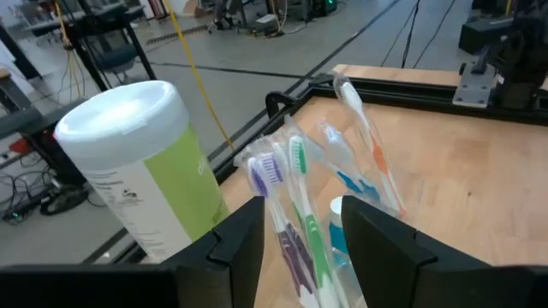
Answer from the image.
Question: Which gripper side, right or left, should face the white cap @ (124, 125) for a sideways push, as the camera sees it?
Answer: Left.

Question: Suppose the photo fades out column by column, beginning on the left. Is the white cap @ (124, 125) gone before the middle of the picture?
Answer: Yes.

